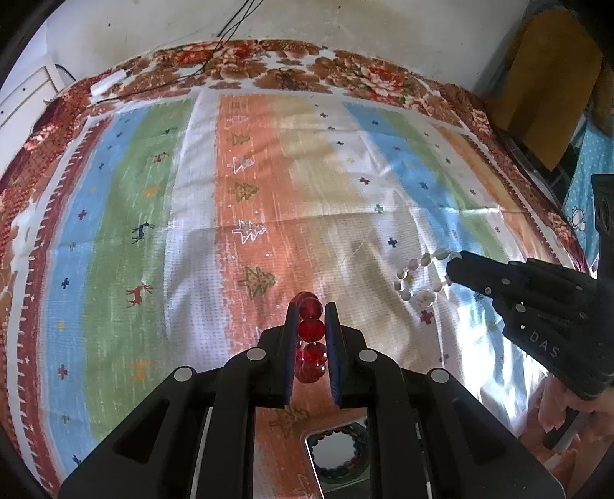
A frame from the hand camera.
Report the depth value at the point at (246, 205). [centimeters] That's 30.2 centimeters.
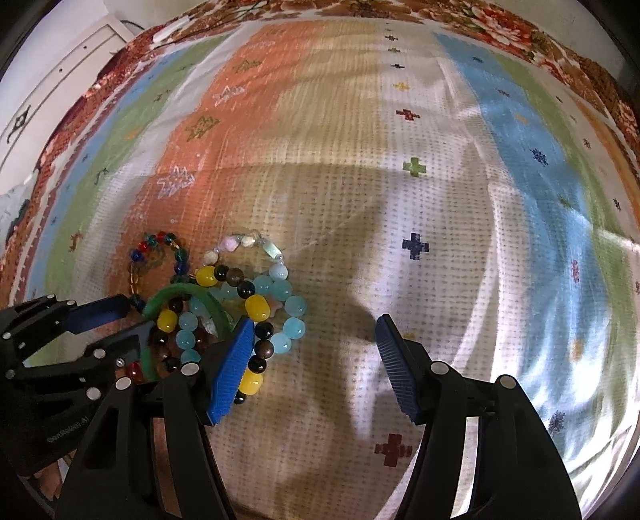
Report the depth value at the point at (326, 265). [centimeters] That's 13.5 centimeters.
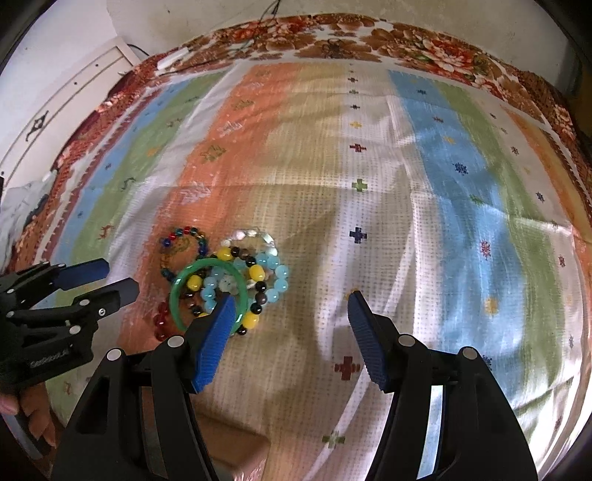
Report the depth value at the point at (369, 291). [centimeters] That's 17.6 centimeters.
